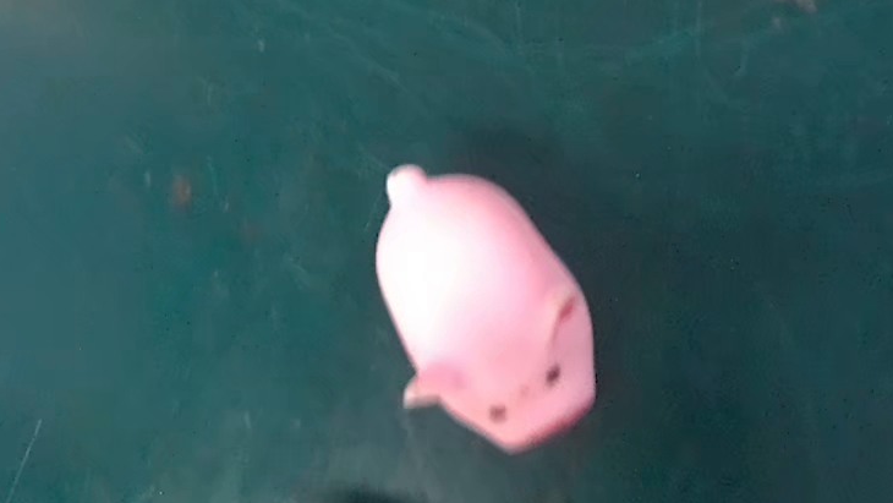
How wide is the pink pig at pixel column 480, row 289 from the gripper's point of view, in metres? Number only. 0.032
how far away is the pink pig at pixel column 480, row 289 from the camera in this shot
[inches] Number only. 5.5
